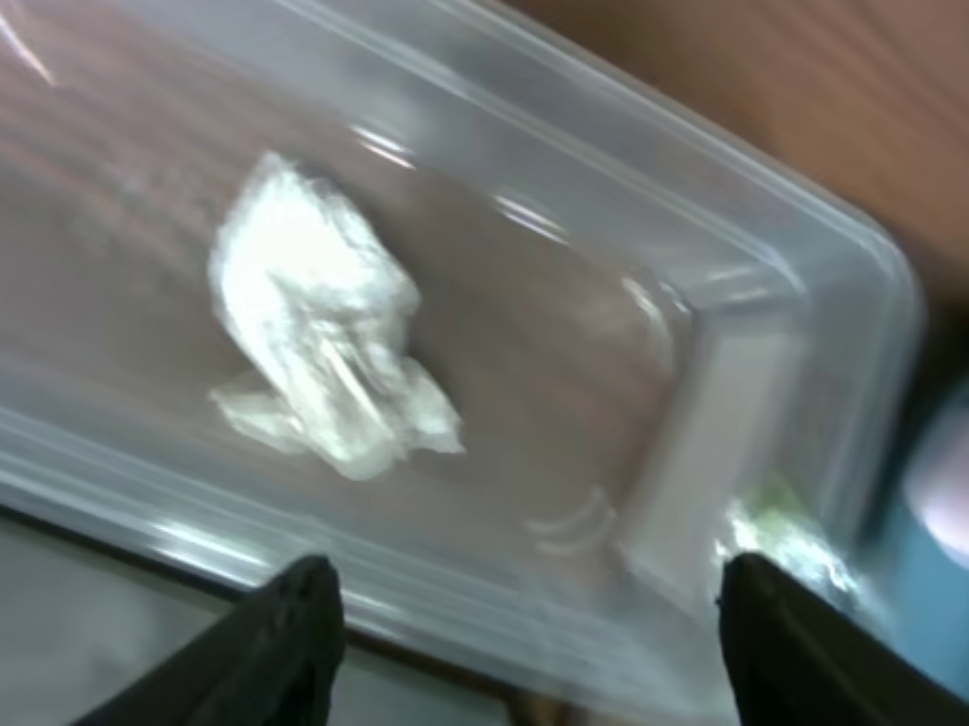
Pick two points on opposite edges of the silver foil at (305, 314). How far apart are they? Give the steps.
Physical span ≈ 11.1 cm
Edges: (258, 163), (358, 479)
Span in the image = √((358 - 258)² + (479 - 163)²) = 331 px
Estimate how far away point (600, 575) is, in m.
0.255
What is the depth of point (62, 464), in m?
0.215
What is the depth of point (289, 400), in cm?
21.4
